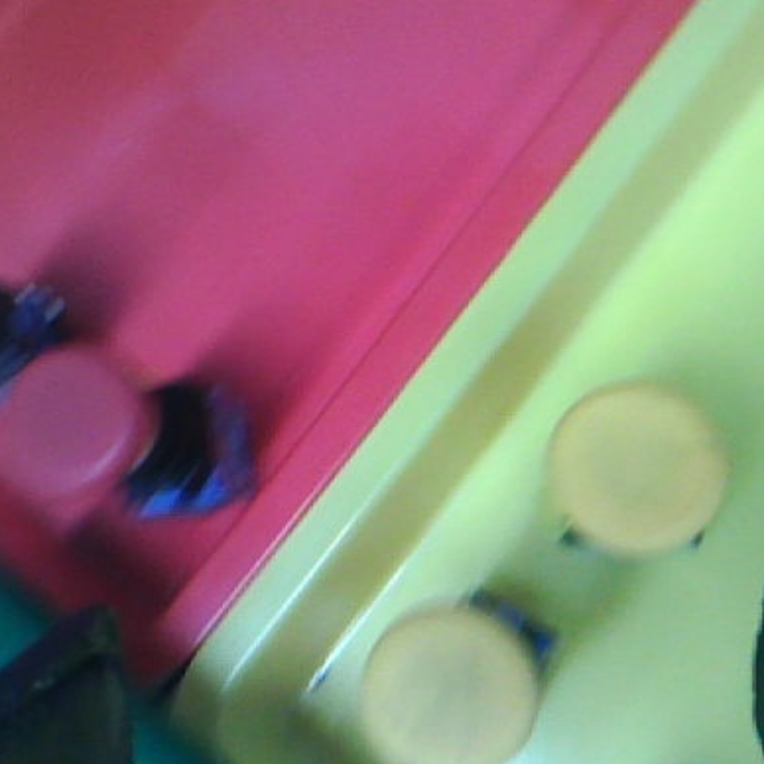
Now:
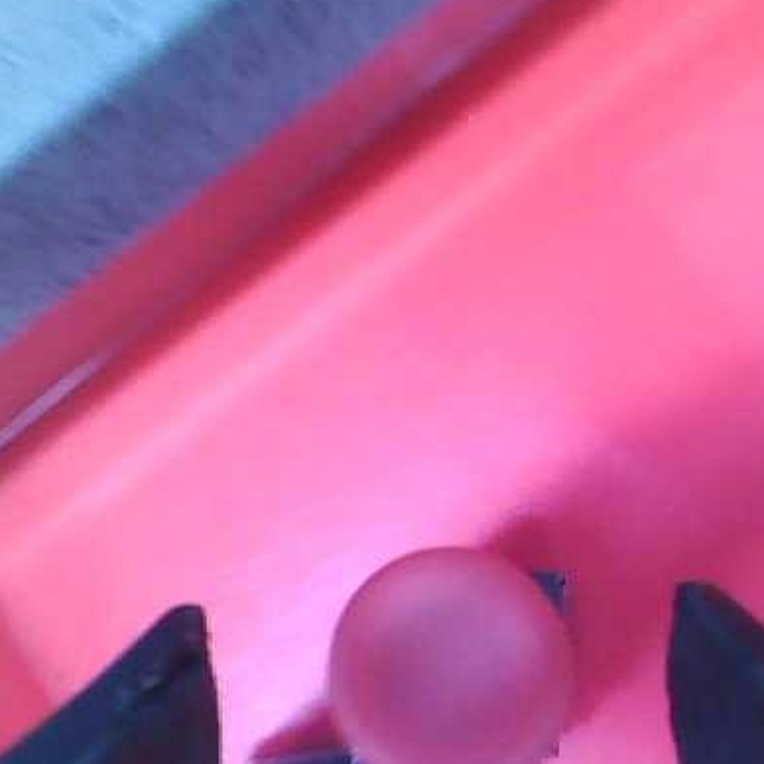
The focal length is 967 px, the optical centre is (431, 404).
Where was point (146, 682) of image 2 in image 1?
on the gripper
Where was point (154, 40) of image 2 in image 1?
out of view
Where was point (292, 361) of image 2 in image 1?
out of view
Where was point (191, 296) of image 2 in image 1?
out of view
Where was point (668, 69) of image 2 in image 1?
out of view
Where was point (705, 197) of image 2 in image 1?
out of view
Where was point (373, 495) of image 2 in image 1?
[36, 157]
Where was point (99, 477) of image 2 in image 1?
out of view
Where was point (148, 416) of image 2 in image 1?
out of view
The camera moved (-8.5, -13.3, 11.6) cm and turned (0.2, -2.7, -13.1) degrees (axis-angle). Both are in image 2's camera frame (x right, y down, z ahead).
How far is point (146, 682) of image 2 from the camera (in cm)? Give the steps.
In image 1: it moves with the camera, so can't triangulate
Depth by eye: about 9.2 cm
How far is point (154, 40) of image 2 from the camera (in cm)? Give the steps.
In image 1: out of view, so can't triangulate
Depth by eye: about 15.8 cm
